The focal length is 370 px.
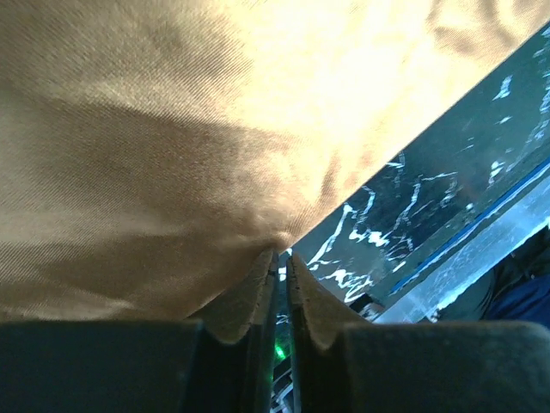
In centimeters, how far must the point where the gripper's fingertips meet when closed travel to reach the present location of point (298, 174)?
3.8

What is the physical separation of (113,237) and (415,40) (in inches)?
4.15

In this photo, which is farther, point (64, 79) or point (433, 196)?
point (433, 196)

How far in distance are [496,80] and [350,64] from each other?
0.101 metres

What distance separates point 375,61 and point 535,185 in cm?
35.9

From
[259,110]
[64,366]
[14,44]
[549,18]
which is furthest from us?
[549,18]

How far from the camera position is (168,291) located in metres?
0.134

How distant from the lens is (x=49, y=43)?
0.214 feet

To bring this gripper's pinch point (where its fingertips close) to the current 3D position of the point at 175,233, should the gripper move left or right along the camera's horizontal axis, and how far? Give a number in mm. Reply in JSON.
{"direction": "left", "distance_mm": 33}

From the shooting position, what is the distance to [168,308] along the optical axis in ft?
0.463

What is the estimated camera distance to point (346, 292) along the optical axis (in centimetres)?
27.6

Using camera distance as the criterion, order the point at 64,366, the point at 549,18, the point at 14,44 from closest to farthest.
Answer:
the point at 64,366
the point at 14,44
the point at 549,18

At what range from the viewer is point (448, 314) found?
901mm

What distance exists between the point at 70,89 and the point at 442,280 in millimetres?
514

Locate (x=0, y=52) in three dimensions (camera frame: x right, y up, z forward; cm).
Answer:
(-4.6, 2.6, 6.3)

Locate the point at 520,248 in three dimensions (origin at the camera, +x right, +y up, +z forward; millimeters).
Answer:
(686, -116, 1008)

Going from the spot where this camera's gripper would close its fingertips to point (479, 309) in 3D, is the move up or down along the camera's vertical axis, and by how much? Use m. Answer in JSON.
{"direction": "down", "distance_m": 0.254}

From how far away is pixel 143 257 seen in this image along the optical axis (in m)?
0.115

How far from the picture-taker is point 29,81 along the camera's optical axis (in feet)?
0.222

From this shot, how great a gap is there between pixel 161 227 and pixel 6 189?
0.132ft

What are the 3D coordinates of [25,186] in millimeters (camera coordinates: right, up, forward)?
(-54, 4, 81)

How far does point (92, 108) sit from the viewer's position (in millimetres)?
77

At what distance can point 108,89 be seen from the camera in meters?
0.076

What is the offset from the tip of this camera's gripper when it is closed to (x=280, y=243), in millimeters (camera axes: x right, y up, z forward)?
(0, 4, 1)

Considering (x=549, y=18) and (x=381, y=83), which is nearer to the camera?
(x=381, y=83)

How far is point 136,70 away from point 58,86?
0.048ft

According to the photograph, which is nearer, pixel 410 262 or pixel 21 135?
pixel 21 135
